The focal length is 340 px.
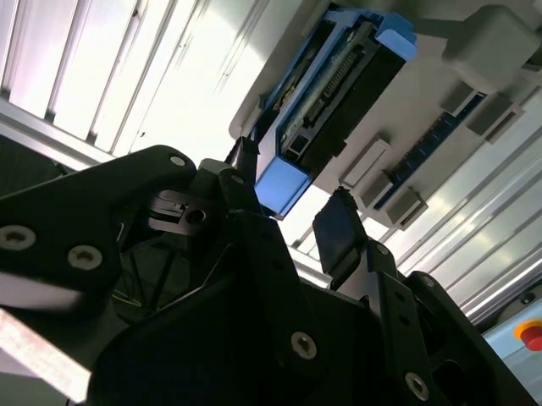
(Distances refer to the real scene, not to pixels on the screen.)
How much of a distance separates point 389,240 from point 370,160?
0.381 feet

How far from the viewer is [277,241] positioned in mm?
88

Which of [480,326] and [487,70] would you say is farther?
[480,326]

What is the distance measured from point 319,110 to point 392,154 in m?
0.193

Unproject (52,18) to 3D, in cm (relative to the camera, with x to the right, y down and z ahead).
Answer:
(-17.8, -15.0, 27.1)

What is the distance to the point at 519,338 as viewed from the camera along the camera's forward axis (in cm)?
40.3

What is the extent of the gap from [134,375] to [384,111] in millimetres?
295

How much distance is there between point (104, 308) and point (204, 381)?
0.079ft

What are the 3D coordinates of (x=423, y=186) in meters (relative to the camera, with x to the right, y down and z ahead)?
(0.157, -0.015, 0.340)

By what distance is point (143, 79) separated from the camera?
0.971 feet

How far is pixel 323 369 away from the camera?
0.060 m

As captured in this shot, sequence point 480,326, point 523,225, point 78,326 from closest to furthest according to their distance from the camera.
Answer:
point 78,326
point 523,225
point 480,326

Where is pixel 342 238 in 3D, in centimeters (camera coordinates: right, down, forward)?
(2.8, 1.4, 13.0)

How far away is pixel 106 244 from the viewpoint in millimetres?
67

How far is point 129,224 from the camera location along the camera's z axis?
0.088 metres

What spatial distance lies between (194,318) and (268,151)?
11.9 cm

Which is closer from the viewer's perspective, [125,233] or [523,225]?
[125,233]

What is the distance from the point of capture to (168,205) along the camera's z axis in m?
0.099

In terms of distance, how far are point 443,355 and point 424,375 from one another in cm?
2.9

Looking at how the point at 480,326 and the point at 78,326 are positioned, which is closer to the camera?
the point at 78,326

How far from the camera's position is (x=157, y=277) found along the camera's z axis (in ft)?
4.683

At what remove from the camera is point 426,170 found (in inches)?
13.01

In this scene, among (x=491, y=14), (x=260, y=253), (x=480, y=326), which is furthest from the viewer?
(x=480, y=326)
